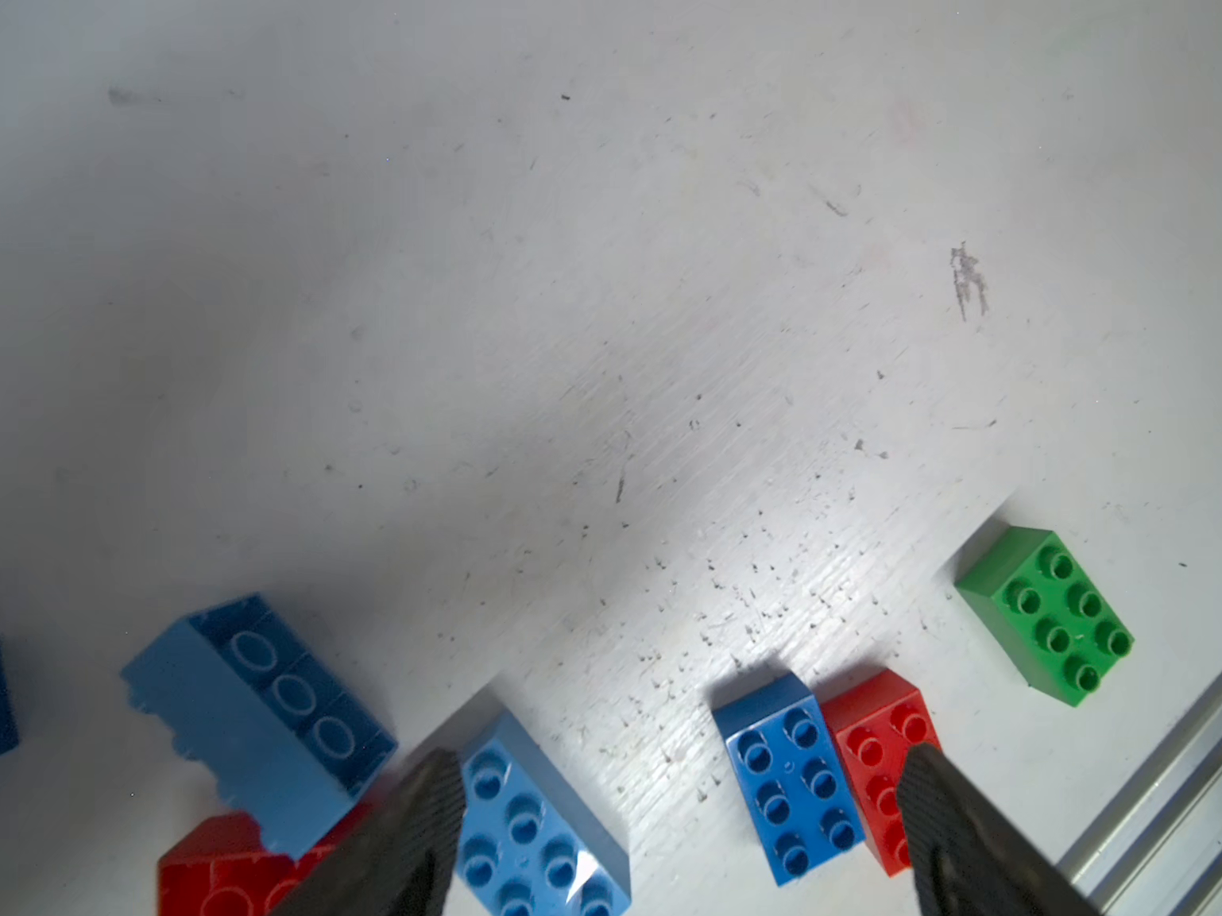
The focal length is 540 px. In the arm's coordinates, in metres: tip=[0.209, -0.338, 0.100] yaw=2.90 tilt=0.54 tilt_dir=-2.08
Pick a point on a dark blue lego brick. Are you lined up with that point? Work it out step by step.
Dark blue lego brick: pixel (787, 766)
Spot straight below the gripper: (637, 642)
Offset right in the image ≈ 0.044 m
Offset up in the image ≈ -0.032 m
Image right, in the arm's axes = (cos(yaw), sin(yaw)) = (cos(2.90), sin(2.90)) = (-0.971, 0.239)
Image up, in the arm's axes = (-sin(yaw), cos(yaw)) = (-0.239, -0.971)
Move = offset right × image right + offset up × image up = 0.044 × (-0.971, 0.239) + (-0.032) × (-0.239, -0.971) = (-0.035, 0.042) m
Target = tip + move = (0.209, -0.338) + (-0.035, 0.042) = (0.174, -0.296) m
Length of the move = √((-0.035)² + 0.042²) = 0.055 m
Lined up (within 0.02 m)? 0.055 ≥ 0.02, so no
